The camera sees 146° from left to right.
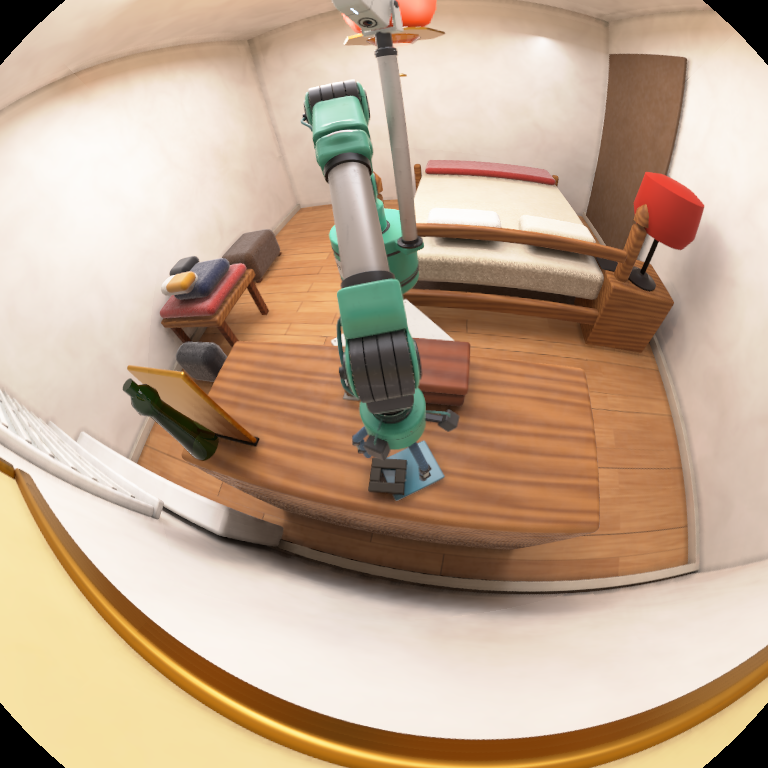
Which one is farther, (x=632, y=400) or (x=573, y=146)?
(x=573, y=146)

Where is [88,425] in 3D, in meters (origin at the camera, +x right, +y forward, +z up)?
(-2.078, 1.371, -0.292)

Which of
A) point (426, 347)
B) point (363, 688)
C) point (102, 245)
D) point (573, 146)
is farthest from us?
point (573, 146)

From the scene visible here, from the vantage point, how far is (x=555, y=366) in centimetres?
81.1

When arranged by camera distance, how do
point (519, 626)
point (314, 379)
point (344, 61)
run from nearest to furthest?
point (519, 626) < point (314, 379) < point (344, 61)

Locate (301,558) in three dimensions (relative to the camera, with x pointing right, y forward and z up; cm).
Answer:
(-42.9, 134.3, -90.7)

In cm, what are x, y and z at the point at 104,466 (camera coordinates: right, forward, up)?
(-114.5, 82.0, -33.8)

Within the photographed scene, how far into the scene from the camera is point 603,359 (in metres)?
1.748

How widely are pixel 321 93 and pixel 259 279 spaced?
2732 millimetres

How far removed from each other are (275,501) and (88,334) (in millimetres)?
1807

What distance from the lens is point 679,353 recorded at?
1390mm

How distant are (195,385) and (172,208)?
2404 millimetres

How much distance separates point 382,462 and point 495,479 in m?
0.277

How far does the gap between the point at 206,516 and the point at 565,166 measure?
14.684 feet

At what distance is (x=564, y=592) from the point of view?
105.5 cm

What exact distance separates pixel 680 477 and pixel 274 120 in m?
5.327

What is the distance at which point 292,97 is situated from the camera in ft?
7.623

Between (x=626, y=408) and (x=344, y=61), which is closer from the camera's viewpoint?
(x=626, y=408)

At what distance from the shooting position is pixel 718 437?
3.073 feet

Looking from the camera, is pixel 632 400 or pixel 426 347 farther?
pixel 632 400

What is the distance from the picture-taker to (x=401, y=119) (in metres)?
0.588

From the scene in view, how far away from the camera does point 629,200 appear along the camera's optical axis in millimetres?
1757

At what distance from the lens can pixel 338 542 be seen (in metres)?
1.387
